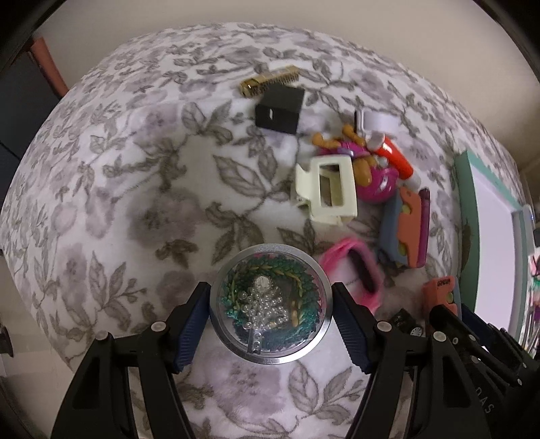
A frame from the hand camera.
1. Please tell me the depth of the point at (178, 320) as seen from the camera. (in centimeters) A rough figure will do.
8 cm
2. How far does the point at (212, 317) lie from the point of view of this shot in centimeters? A rough figure will do.
10 cm
3. Need the closer of the point at (213, 346) and the point at (271, 307) to the camera.
The point at (271, 307)
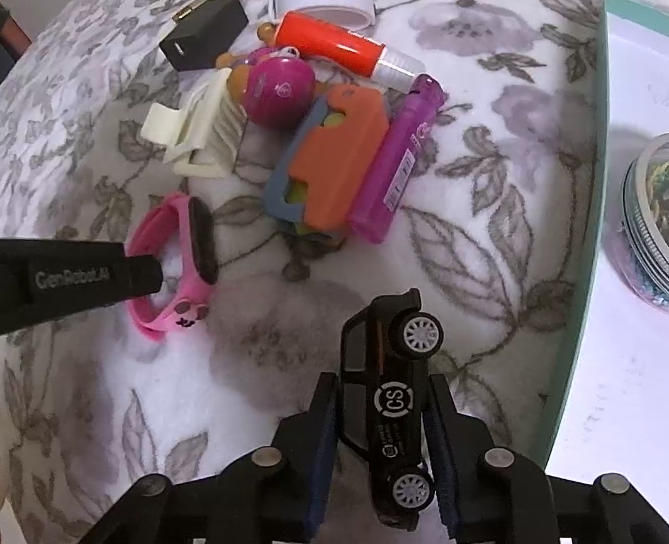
4. Please tell me the depth of the point at (505, 488) as seen from the camera. (in centimeters) A rough figure will do.
6 cm
5. How far does the point at (68, 216) lie from the point of view of this shot in centimeters? A rough figure will do.
22 cm
6. Need the closer of the point at (630, 496) and the point at (276, 234) to the camera.
The point at (630, 496)
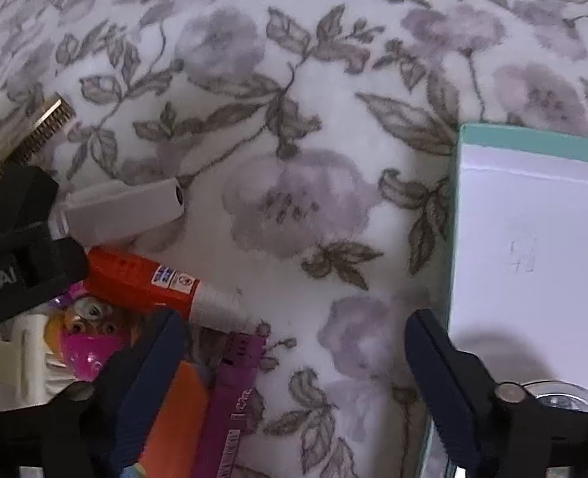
7. Please tell me the depth of the point at (431, 65) as seen from the camera. (in centimeters) A rough figure will do.
21 cm
8. How far does the point at (227, 146) lie from the point of view of this shot in centimeters? A rough figure will do.
21 cm
9. Need the closer of the point at (114, 439) and the point at (216, 392) to the camera.
The point at (114, 439)
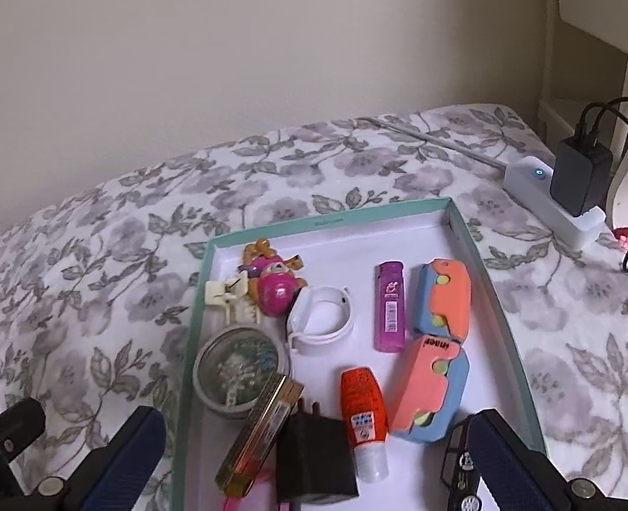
10. Please tell me the depth of the point at (34, 273) as seen from the camera. (in centimeters) A rough figure will do.
45 cm
11. How far does the point at (452, 119) lie from the point of view of this shot in centimeters? A rough figure will do.
48 cm
12. Need the closer of the point at (29, 225) and the point at (99, 290) to the camera.
The point at (99, 290)
